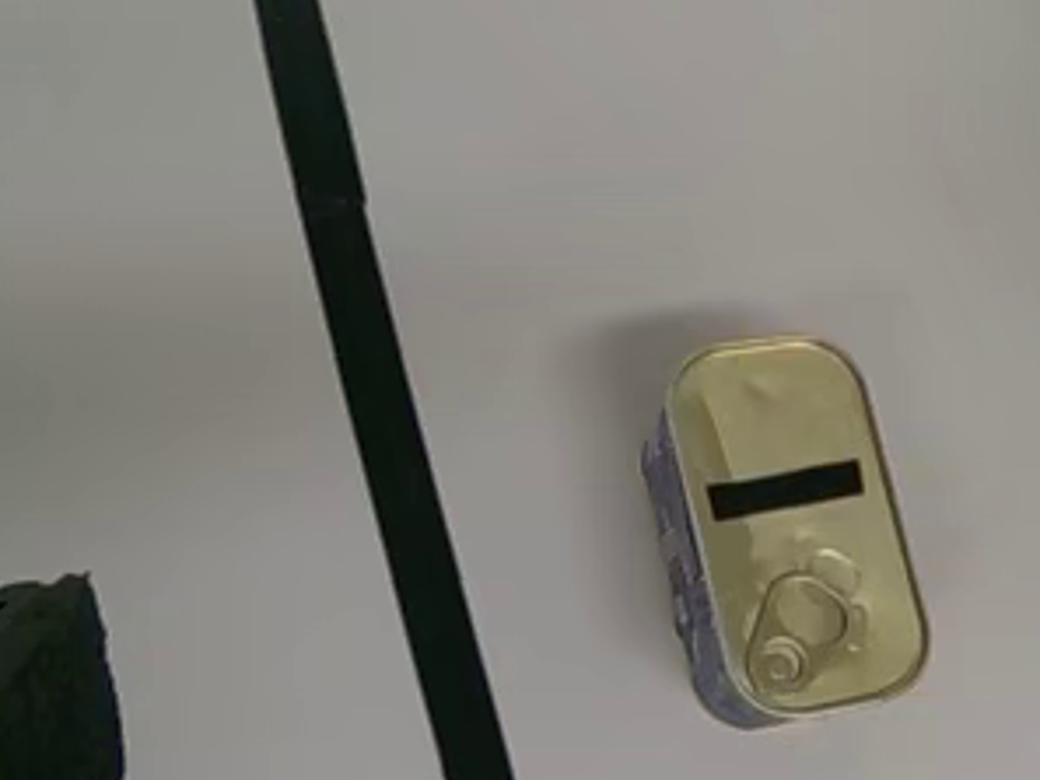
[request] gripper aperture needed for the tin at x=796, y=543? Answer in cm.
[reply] Looks like 6.4 cm.
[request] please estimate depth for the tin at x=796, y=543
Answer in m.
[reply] Somewhere near 0.361 m.
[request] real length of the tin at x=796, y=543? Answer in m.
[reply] Maybe 0.101 m.
